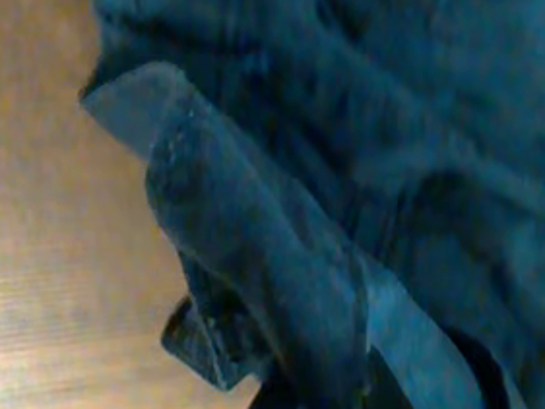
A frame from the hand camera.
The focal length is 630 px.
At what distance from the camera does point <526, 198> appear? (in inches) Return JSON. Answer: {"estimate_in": 9.3}
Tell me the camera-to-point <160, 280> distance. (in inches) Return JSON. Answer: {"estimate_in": 9.0}
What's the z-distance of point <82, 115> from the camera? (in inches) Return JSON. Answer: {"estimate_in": 8.2}
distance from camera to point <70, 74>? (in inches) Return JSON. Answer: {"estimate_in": 8.1}
